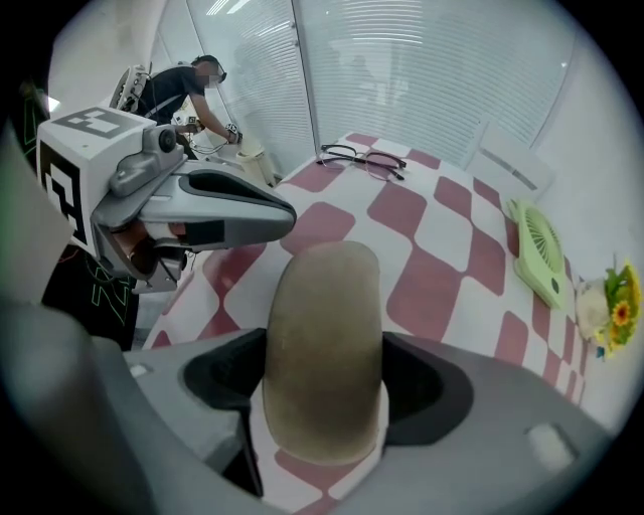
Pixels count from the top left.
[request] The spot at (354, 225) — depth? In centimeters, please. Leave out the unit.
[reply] 16.8
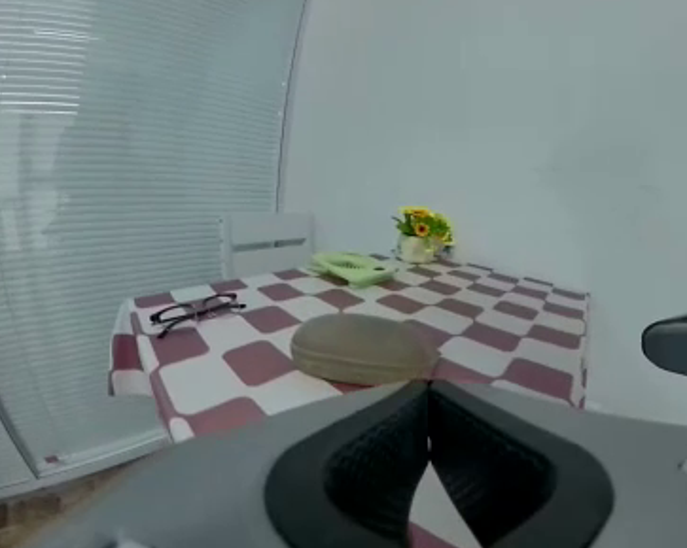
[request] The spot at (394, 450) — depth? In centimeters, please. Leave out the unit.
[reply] 8.0
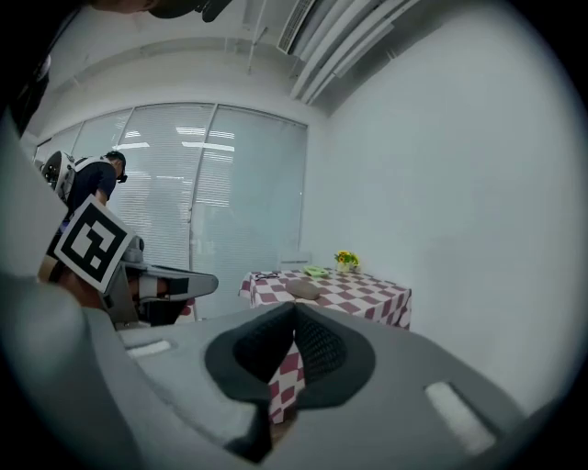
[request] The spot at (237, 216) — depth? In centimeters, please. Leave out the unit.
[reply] 121.1
